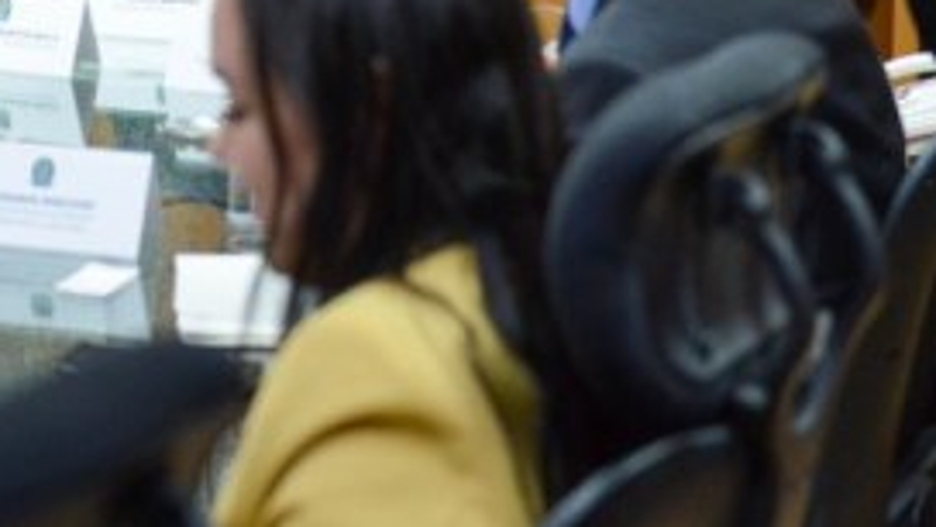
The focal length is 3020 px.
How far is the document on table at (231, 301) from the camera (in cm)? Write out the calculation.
Edge pixels: (172, 301), (289, 301)
Physical size ~ 10.2 cm
Size in pixels = 289 - 172 = 117 px
Distance = focal length * physical size / size in pixels = 3020 * 10.2 / 117 = 263.3 cm
